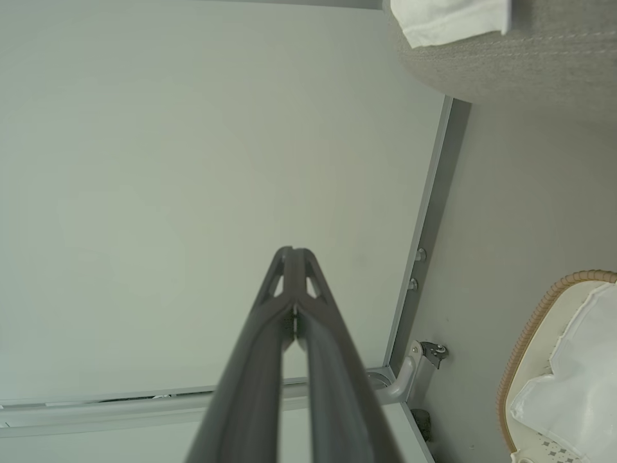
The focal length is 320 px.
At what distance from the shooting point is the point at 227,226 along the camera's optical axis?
72.1cm

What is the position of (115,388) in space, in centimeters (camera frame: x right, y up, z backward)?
(-58.9, -47.9, -87.1)

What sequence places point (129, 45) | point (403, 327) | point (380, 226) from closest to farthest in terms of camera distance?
point (129, 45)
point (380, 226)
point (403, 327)

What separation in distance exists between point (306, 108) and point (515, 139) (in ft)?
1.364

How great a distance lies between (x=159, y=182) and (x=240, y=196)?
17.5 centimetres

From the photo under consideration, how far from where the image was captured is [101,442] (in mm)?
733

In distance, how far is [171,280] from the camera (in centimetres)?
75.1

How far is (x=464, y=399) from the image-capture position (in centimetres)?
75.8

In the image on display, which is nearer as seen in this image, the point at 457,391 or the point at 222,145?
the point at 222,145

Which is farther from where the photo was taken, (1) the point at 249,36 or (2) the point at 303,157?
(2) the point at 303,157

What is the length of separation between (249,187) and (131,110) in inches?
10.76

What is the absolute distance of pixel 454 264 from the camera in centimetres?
82.6

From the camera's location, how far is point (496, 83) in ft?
0.842

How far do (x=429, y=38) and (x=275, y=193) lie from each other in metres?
0.478

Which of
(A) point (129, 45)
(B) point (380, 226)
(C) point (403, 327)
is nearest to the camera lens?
(A) point (129, 45)

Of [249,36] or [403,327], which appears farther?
[403,327]

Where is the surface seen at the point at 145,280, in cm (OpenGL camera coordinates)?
(-40.1, -11.9, -73.7)

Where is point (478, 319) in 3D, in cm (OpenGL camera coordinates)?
(39.1, -20.4, -72.9)

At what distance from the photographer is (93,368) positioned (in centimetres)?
82.6

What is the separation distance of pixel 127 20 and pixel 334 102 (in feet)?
1.321

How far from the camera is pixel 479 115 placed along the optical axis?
0.748m

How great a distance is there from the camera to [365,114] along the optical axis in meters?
0.668

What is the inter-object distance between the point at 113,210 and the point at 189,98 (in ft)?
0.962
